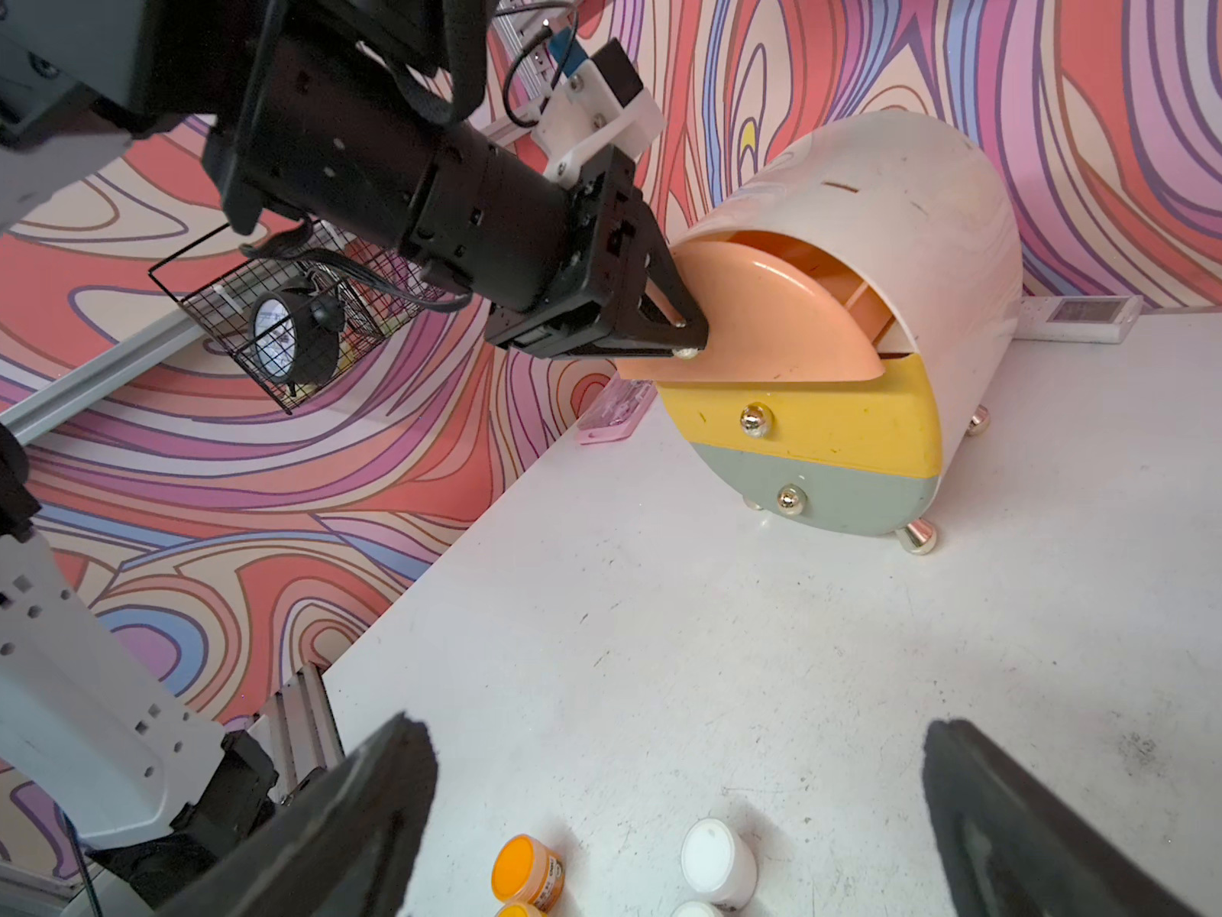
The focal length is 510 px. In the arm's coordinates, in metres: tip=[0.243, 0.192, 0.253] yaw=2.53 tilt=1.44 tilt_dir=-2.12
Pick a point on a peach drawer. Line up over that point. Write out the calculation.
Peach drawer: at (772, 318)
Spot straight below the gripper: below the picture
Offset right in the picture ≈ 0.037 m
Offset up in the picture ≈ 0.222 m
Picture right, in the arm's axes = (cos(yaw), sin(yaw)) = (cos(2.53), sin(2.53)) = (-0.819, 0.574)
Picture up, in the arm's axes = (-sin(yaw), cos(yaw)) = (-0.574, -0.819)
Move = offset right · picture right + offset up · picture up = 0.037 · (-0.819, 0.574) + 0.222 · (-0.574, -0.819) = (-0.158, -0.161) m
Target = tip + move = (0.243, 0.192) + (-0.158, -0.161) = (0.085, 0.031) m
Distance to move = √((-0.158)² + (-0.161)²) = 0.226 m
Already lined up (within 0.02 m)? 0.226 ≥ 0.02, so no
